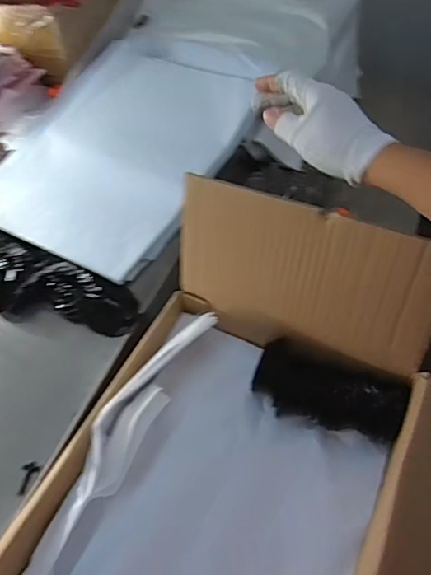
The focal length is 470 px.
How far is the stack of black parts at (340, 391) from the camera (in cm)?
49.3
